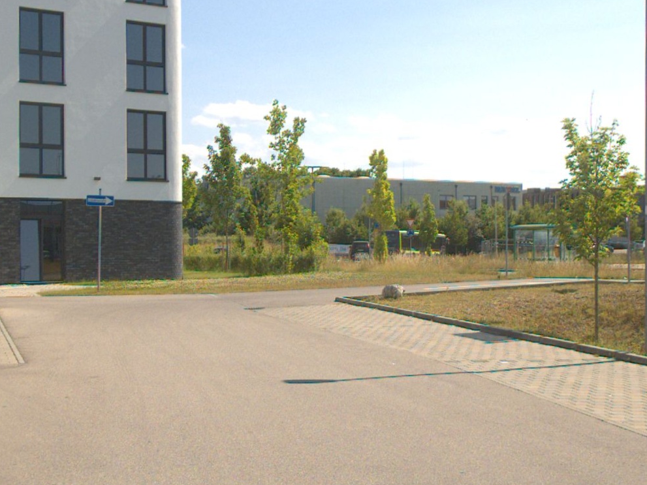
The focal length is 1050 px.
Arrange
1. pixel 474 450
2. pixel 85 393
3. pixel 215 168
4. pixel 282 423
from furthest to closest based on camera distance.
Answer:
pixel 215 168 > pixel 85 393 > pixel 282 423 > pixel 474 450

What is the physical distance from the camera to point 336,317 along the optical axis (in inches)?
880

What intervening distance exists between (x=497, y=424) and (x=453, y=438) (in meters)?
0.90

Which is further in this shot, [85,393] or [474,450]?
[85,393]

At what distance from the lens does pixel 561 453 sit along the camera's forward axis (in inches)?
307

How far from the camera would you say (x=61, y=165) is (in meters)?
37.7

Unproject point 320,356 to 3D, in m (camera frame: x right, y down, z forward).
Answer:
(-0.04, 1.48, 14.50)

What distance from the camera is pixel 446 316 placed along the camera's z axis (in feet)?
74.4

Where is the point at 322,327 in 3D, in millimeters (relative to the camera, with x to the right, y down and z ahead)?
(-36, 1523, 19907)

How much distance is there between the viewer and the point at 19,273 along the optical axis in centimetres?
3643

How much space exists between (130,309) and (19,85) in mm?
15028

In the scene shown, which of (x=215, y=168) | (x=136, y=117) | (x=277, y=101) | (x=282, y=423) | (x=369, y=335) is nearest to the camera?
(x=282, y=423)

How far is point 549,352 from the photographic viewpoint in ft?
50.6

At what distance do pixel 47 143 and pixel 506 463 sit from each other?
32.5 m

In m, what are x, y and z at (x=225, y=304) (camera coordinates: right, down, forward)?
(-2.49, 1.50, 26.64)

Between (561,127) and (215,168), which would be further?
(215,168)

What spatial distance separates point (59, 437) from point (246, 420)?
1.69 m

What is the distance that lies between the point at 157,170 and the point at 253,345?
25094 millimetres

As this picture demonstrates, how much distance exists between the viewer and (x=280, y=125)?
43.6 meters

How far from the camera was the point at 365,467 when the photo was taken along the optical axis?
721 cm

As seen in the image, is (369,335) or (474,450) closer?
(474,450)

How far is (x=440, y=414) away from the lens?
9570 millimetres

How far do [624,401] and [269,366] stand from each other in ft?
14.3
